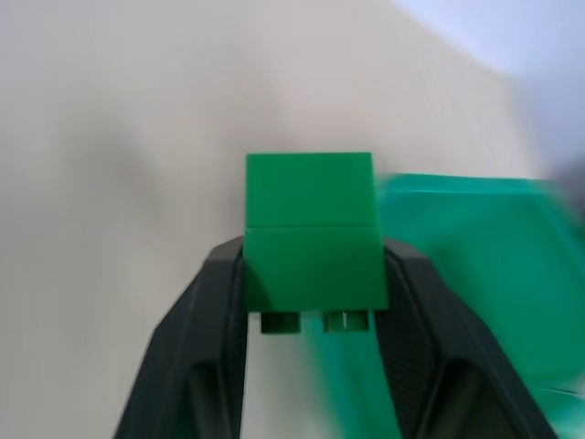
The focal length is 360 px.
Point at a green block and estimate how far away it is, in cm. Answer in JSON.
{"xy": [293, 189], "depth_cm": 8.5}
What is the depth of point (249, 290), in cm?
7.7
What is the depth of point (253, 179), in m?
0.09
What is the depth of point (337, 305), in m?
0.08
